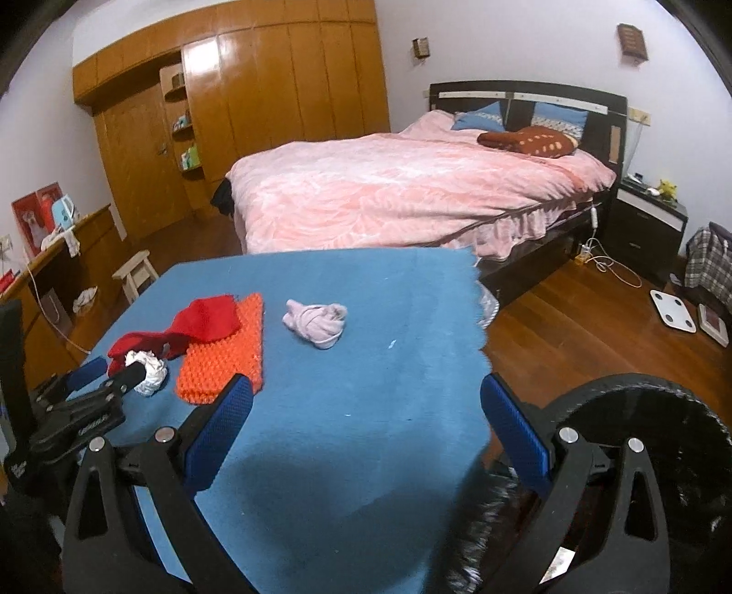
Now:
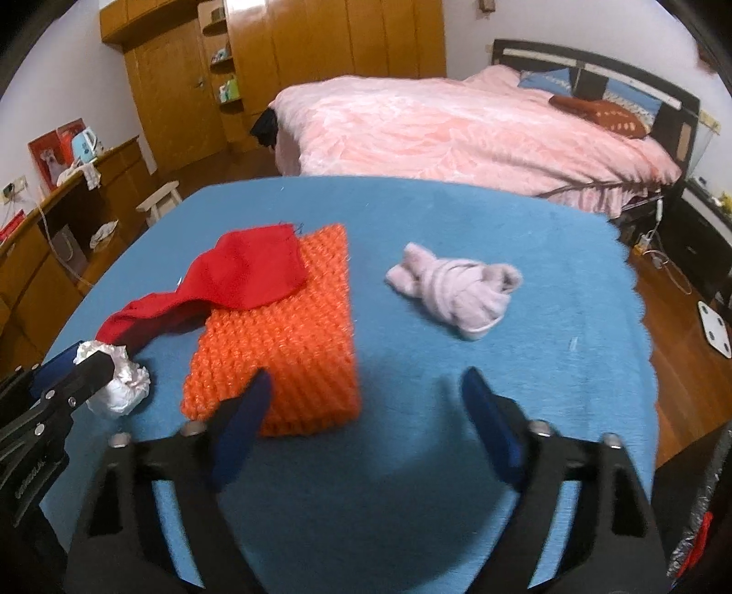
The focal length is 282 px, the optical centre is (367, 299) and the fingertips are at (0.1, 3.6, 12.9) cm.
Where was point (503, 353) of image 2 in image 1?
[342, 353]
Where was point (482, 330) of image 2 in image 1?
[325, 341]
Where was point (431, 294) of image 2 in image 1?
[297, 326]
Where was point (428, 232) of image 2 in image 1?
[316, 288]
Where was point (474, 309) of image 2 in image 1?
[317, 330]
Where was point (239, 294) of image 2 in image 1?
[204, 333]
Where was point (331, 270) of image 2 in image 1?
[252, 319]
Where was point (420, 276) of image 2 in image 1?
[294, 317]
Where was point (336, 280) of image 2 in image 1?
[254, 324]
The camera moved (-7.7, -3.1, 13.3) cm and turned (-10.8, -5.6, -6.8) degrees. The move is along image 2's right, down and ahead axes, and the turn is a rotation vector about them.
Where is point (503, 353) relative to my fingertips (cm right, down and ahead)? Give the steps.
Same point in image 1: (342, 353)
Lens distortion: too large to triangulate
Estimated depth: about 14.3 cm
Right of the camera: about 7.6 cm
Down from the camera: about 3.0 cm
Offset = (right, down, depth) - fingertips = (7.6, 3.0, 14.3) - (0.1, 3.6, 12.9) = (7.5, -0.6, 1.4) cm
Would closing now pinch that exact spot? no
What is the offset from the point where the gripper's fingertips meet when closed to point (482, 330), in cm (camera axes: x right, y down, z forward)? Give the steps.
Same point in image 1: (325, 341)
Lens distortion: too large to triangulate
Estimated depth: about 14.1 cm
Right of the camera: about 6.2 cm
Down from the camera: about 1.6 cm
Offset = (right, down, depth) - fingertips = (6.2, 1.6, 14.1) - (0.1, 3.6, 12.9) = (6.1, -2.0, 1.2) cm
Would closing now pinch that exact spot? no
